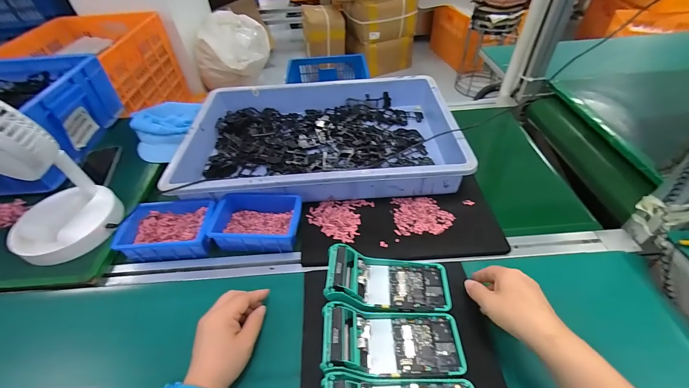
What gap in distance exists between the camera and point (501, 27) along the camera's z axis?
5.583 feet

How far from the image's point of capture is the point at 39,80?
0.670 m

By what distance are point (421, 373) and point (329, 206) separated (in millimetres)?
306

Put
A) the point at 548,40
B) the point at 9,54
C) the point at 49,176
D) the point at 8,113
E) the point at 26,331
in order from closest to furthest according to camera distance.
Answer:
1. the point at 8,113
2. the point at 26,331
3. the point at 49,176
4. the point at 548,40
5. the point at 9,54

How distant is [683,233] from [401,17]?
1973 mm

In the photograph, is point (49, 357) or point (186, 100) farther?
point (186, 100)

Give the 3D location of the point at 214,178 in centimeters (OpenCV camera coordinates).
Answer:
(-26.9, -3.2, 63.3)

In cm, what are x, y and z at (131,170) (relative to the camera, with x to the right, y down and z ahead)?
(-47.4, -5.1, 68.0)

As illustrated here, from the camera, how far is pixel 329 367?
335 mm

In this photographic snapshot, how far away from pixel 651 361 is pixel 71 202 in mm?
956

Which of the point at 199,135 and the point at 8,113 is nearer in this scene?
the point at 8,113

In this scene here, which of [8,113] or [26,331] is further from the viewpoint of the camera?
[26,331]

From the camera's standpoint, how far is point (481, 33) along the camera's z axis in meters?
1.803

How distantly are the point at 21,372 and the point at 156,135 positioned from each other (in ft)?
1.579

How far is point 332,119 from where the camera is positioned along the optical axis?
2.419 feet

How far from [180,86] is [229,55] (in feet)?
0.923

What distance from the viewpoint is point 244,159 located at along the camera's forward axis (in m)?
0.668

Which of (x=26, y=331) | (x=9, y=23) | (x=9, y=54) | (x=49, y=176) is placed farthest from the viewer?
(x=9, y=23)

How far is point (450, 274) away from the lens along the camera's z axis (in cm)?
45.9

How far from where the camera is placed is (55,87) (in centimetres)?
59.3

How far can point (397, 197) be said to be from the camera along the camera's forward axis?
1.910ft

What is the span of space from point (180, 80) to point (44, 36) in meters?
0.440

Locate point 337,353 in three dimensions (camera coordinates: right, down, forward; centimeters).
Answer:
(-0.8, 17.6, 33.8)
